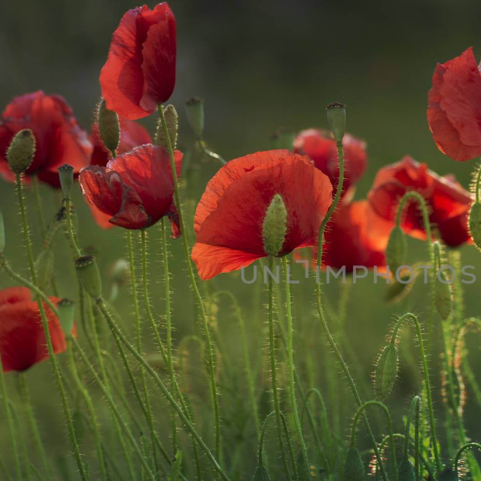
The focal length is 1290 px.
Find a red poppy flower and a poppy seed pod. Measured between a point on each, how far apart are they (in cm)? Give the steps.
Red poppy flower: pixel (250, 205), depth ≈ 45.7 cm
Poppy seed pod: pixel (274, 226), depth ≈ 43.5 cm
Difference across the image ≈ 1.3 cm
Depth difference = 45.7 - 43.5 = 2.2 cm
Straight-line distance = √(difference across the image² + depth difference²) = √(1.3² + 2.2²) = 2.6 cm
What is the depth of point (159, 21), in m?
0.465
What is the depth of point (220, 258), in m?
0.480
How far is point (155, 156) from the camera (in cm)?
48.5
